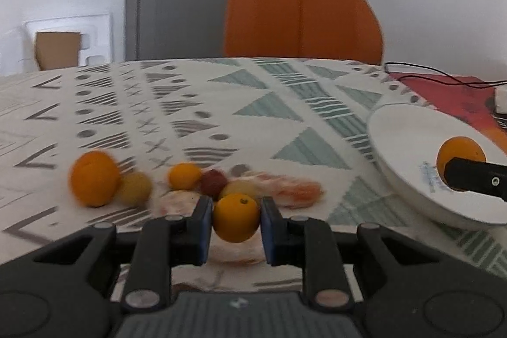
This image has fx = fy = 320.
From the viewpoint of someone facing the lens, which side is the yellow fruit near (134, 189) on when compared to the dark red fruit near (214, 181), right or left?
right

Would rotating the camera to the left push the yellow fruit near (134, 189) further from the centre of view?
no

